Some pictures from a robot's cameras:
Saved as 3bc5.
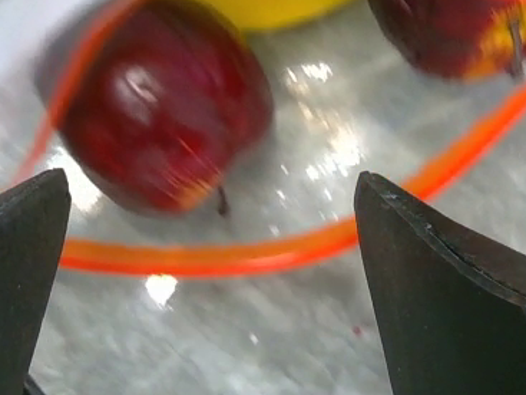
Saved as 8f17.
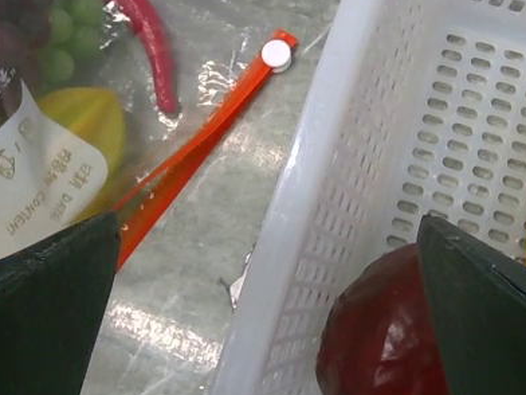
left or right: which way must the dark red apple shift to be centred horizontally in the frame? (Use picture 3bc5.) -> Right
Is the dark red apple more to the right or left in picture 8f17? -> Right
